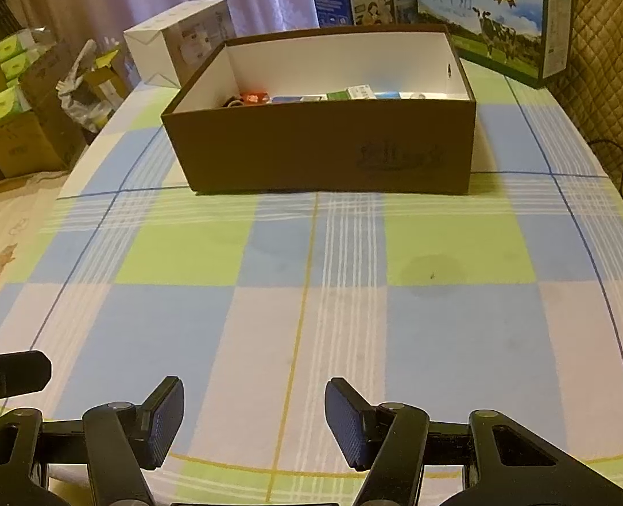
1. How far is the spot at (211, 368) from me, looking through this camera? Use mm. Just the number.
353
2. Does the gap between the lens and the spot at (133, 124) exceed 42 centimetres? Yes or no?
Yes
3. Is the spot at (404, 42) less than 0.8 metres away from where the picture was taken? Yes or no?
Yes
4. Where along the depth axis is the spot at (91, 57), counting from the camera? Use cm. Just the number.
120.3
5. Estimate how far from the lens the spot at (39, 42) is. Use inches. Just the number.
48.6
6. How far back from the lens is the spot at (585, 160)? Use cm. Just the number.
49.0
